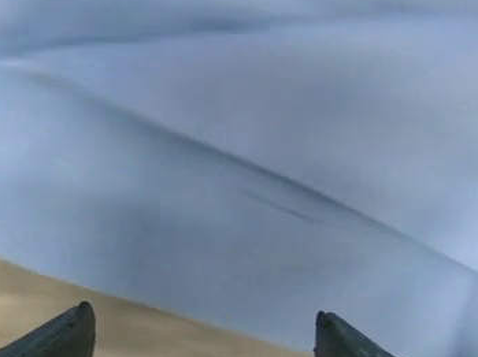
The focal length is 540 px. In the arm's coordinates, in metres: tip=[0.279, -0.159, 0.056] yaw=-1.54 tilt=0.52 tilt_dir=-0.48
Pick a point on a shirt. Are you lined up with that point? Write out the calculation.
Shirt: pixel (267, 130)
Where the gripper would land: (176, 261)
Error right in the picture ≈ 0.030 m
Error up in the picture ≈ 0.044 m
Picture right, in the arm's axes = (cos(yaw), sin(yaw)) = (cos(-1.54), sin(-1.54)) = (0.031, -1.000)
Picture up, in the arm's axes = (-sin(yaw), cos(yaw)) = (1.000, 0.031)
Move = error right * picture right + error up * picture up = 0.030 * (0.031, -1.000) + 0.044 * (1.000, 0.031) = (0.045, -0.029) m
New position = tip + move = (0.279, -0.159) + (0.045, -0.029) = (0.324, -0.188) m
Length of the move = sqrt(0.045^2 + (-0.029)^2) = 0.054 m
Lined up (within 0.02 m)? 0.054 >= 0.02, so no
